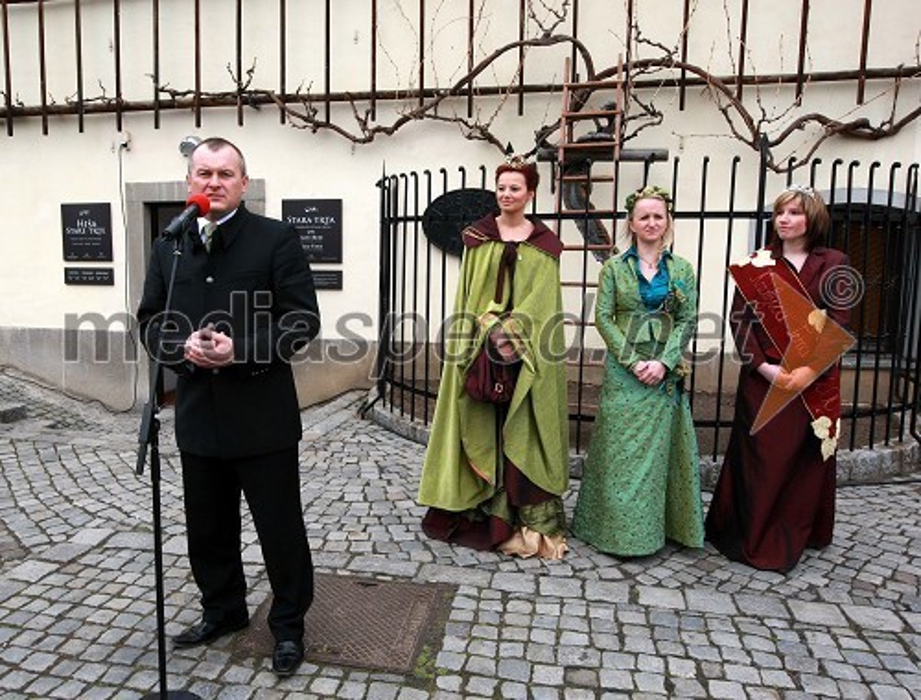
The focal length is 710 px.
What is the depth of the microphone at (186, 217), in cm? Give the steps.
Edges: (162, 235), (208, 198)
True span across the line of sight ≈ 17.7 cm
Span in the image = √((208 - 162)² + (235 - 198)²) = 59 px
Distance = focal length × true span / span in the image = 710 × 17.7 / 59 = 213.0 cm
